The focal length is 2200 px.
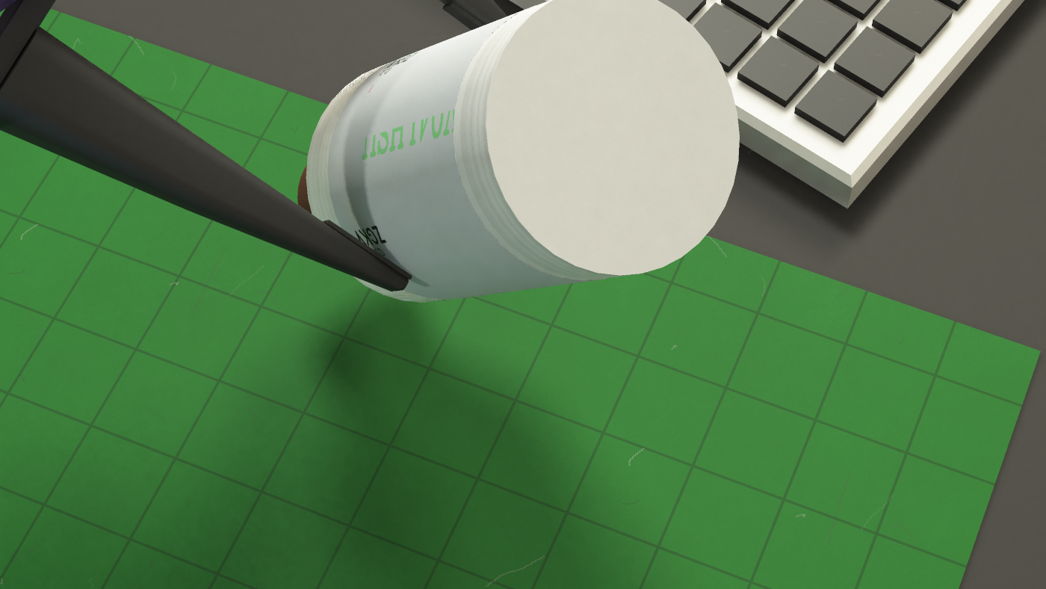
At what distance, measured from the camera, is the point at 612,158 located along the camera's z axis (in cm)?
44.0

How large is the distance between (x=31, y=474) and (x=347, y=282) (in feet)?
0.315

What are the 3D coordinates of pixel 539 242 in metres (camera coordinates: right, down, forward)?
(0.003, -0.010, 0.432)

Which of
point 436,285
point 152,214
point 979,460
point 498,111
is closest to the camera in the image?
point 498,111

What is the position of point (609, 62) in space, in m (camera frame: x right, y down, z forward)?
(0.017, -0.047, 0.441)

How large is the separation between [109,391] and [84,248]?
0.045 meters

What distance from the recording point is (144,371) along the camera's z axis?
0.573m

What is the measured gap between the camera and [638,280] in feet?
1.923

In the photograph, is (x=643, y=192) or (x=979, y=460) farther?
(x=979, y=460)

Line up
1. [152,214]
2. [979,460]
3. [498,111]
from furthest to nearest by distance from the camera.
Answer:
[152,214] > [979,460] > [498,111]

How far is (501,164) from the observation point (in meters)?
0.429

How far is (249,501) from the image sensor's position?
0.553 m

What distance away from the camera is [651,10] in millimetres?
446

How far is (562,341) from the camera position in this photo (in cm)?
57.7

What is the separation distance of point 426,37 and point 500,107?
8.07 inches

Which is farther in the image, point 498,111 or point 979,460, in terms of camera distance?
point 979,460

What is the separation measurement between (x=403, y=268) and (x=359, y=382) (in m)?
0.084

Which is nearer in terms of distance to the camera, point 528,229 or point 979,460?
point 528,229

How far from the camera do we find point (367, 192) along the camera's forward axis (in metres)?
0.483

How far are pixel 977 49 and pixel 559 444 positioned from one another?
0.170 metres

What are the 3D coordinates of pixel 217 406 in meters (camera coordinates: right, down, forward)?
(-0.079, 0.029, 0.567)

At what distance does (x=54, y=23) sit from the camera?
2.074ft

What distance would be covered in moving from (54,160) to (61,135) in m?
0.157
